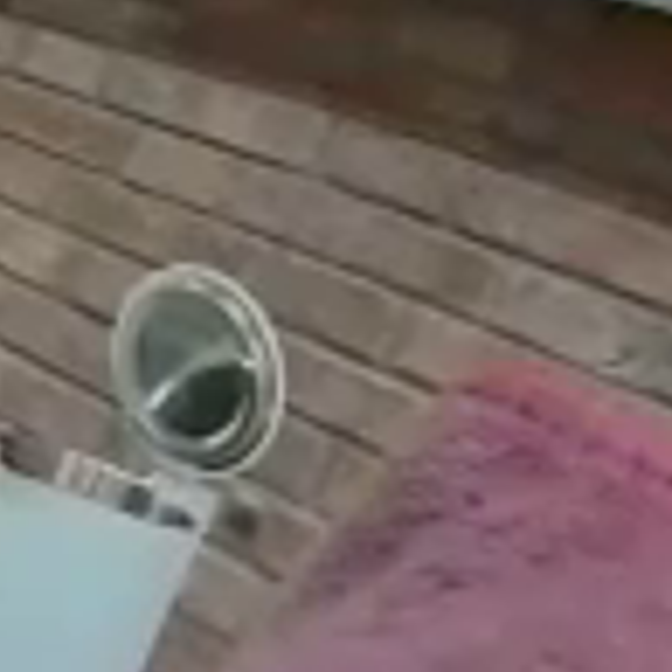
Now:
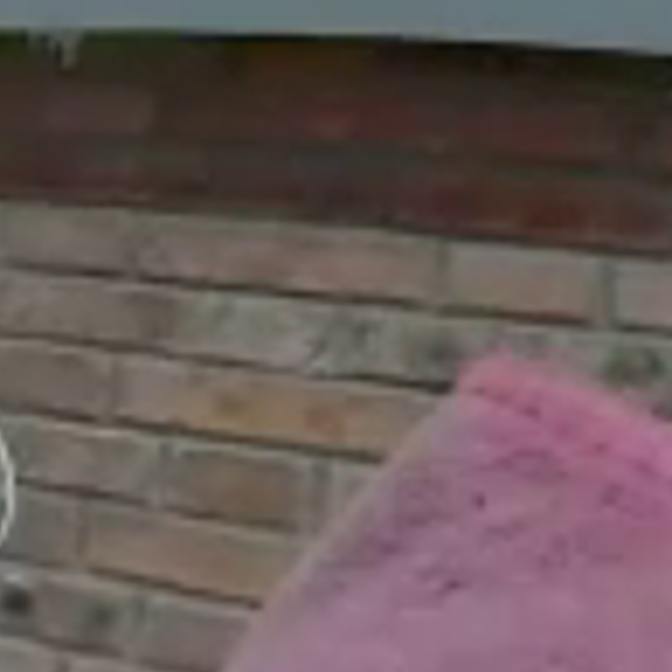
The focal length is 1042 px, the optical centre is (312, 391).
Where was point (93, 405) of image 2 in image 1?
[374, 347]
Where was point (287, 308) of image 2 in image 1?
[604, 303]
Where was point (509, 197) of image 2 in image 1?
out of view
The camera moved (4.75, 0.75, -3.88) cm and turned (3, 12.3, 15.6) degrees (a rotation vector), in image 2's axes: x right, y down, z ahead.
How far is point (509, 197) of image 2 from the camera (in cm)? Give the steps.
Same point in image 1: out of view, so can't triangulate
Depth ~ 74.5 cm
